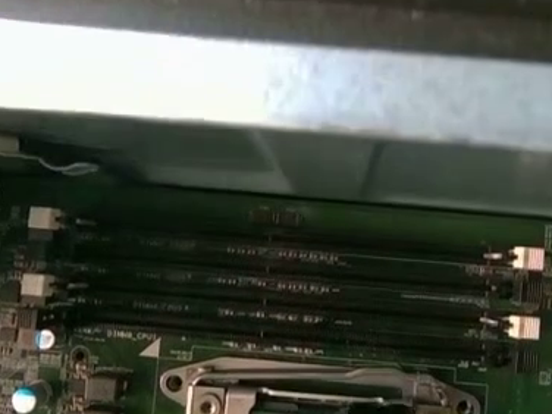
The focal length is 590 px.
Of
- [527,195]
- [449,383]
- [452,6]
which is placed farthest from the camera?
[449,383]

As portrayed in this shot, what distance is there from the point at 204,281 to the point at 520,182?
10.5cm

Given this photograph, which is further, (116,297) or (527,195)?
(116,297)

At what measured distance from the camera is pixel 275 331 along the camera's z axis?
0.189 metres

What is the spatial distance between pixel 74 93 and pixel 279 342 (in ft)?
0.504

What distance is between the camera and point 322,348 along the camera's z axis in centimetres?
18.7

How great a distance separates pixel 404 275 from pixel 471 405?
47 mm

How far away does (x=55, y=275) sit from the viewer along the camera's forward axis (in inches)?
7.31

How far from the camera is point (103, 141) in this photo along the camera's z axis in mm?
162

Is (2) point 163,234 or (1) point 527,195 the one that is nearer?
(1) point 527,195

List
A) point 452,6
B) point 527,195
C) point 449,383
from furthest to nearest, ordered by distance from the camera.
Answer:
point 449,383
point 527,195
point 452,6

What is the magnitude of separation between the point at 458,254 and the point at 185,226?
9.0 cm

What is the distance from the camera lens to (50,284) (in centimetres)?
18.3

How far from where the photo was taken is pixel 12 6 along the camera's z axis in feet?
0.152

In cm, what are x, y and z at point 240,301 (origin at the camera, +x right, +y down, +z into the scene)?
(-1.1, 3.1, 19.1)

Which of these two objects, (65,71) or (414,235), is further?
(414,235)

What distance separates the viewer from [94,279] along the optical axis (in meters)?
0.196

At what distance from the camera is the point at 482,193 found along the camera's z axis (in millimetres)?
160

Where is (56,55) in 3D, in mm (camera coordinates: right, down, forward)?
(-16, -11, 46)

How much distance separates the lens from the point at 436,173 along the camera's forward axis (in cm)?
13.4

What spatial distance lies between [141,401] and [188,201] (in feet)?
0.217

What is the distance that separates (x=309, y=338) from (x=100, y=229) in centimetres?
7.7

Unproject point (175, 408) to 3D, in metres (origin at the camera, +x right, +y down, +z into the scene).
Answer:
(-0.032, 0.065, 0.192)
